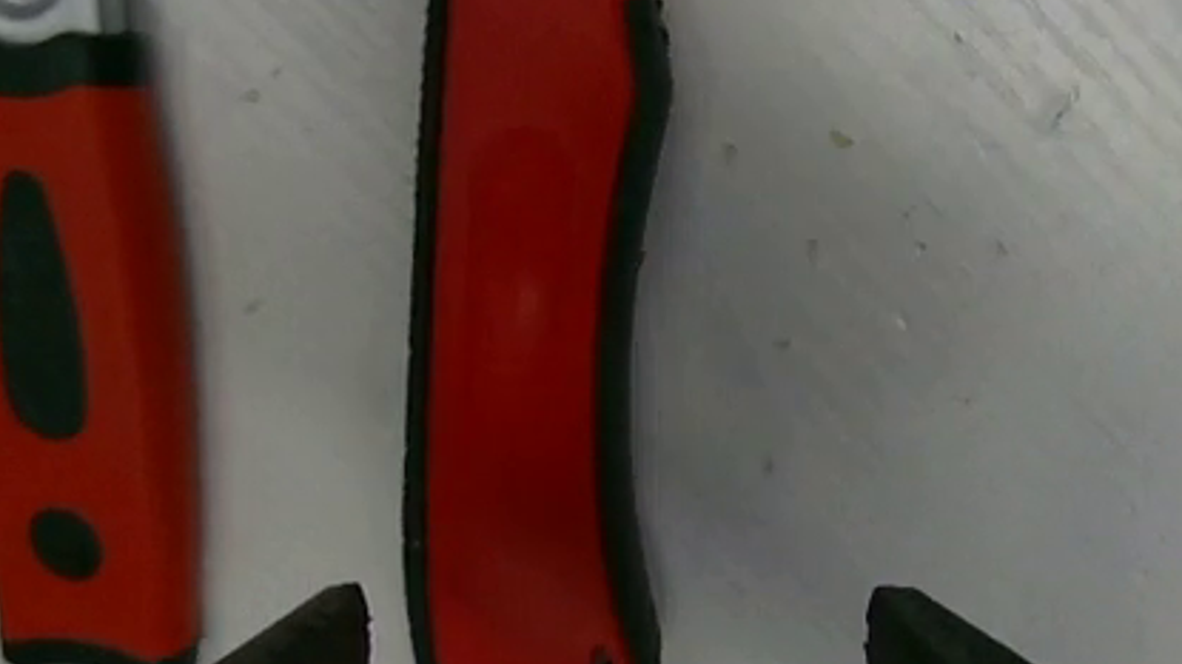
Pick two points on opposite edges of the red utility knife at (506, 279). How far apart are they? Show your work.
Real size ≈ 2.9 cm
Edges: (417, 278), (634, 282)
Size in pixels = √((634 - 417)² + (282 - 278)²) = 217 px
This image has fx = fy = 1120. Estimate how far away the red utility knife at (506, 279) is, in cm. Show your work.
Depth = focal length · real size / size in pixels = 1120 · 2.9 / 217 = 15.0 cm
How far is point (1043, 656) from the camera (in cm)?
19.1
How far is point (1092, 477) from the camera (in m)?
0.176
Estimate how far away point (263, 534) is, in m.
0.192
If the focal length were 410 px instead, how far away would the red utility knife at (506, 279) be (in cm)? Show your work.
Depth = focal length · real size / size in pixels = 410 · 2.9 / 217 = 5.5 cm
